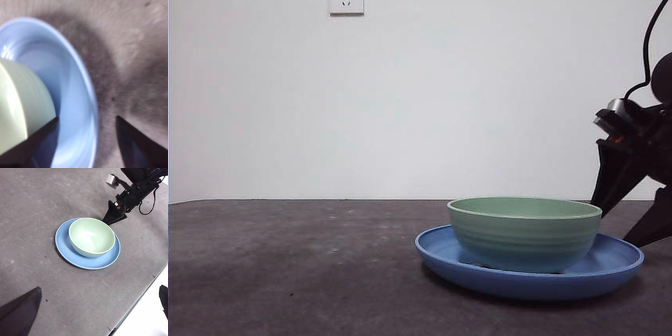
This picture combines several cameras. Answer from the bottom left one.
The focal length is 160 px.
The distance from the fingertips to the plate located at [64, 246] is 36 centimeters.
